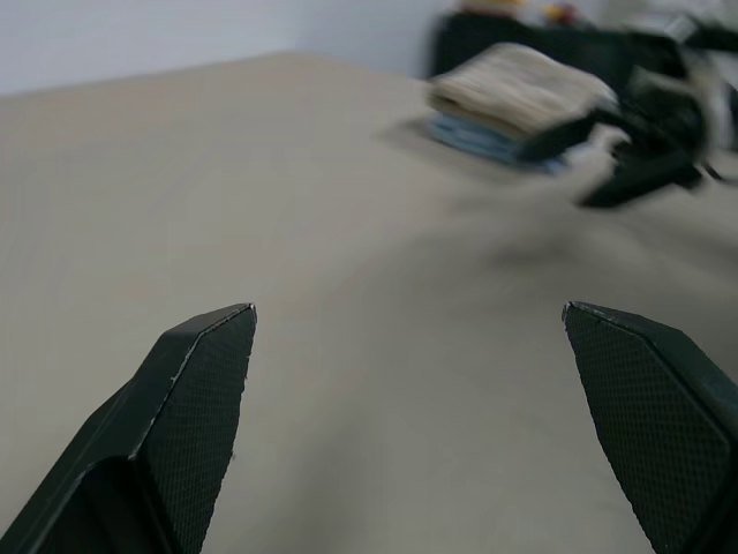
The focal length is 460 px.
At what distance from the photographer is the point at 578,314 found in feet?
0.311

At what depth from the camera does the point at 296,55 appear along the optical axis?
2.877 feet

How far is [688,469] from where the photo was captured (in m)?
0.063

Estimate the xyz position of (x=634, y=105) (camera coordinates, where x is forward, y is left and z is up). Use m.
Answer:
(0.325, -0.194, 0.127)

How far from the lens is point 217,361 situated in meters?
0.080

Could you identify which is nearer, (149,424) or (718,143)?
(149,424)

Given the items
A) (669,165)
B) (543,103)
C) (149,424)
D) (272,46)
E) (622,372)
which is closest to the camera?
(149,424)

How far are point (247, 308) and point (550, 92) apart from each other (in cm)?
50.9

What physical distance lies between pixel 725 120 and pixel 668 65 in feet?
0.178

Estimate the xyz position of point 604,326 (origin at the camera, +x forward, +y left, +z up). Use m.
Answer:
(0.085, -0.045, -0.009)

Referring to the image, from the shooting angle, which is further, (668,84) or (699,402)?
(668,84)

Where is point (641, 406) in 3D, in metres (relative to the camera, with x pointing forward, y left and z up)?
(0.074, -0.045, -0.021)

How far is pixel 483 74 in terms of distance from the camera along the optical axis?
544 millimetres

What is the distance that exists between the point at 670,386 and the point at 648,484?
0.017 m

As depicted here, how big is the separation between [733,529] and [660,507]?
1.0cm

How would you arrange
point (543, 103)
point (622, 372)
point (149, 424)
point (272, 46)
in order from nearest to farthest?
point (149, 424) → point (622, 372) → point (543, 103) → point (272, 46)

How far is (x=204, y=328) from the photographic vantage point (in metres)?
0.078

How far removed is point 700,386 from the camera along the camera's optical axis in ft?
0.207

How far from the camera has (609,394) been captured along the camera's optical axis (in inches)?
3.31

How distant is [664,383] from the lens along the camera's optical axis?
0.068m

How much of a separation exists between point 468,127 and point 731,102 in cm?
27.4

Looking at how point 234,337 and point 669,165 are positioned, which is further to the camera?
point 669,165
